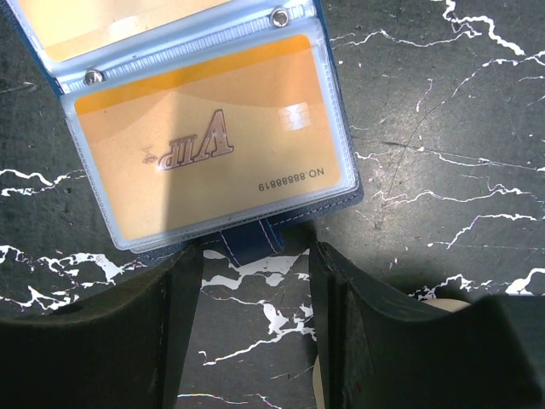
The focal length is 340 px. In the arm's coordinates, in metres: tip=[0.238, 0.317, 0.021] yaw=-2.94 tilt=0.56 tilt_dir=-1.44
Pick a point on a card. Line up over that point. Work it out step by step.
Card: at (226, 136)
Spot straight below the gripper: (254, 245)
Error right in the image ~ -0.010 m
Error up in the image ~ 0.049 m
Image right, in the arm's axes = (cos(yaw), sin(yaw)) = (cos(-2.94), sin(-2.94)) = (-0.980, -0.200)
Image up, in the arm's axes = (-sin(yaw), cos(yaw)) = (0.200, -0.980)
Move = error right * image right + error up * image up = -0.010 * (-0.980, -0.200) + 0.049 * (0.200, -0.980) = (0.020, -0.046) m
Goal = tip + move = (0.238, 0.317) + (0.020, -0.046) = (0.258, 0.271) m
Distance to move = sqrt(0.020**2 + (-0.046)**2) = 0.050 m
Already lined up (within 0.02 m)? 0.050 >= 0.02, so no
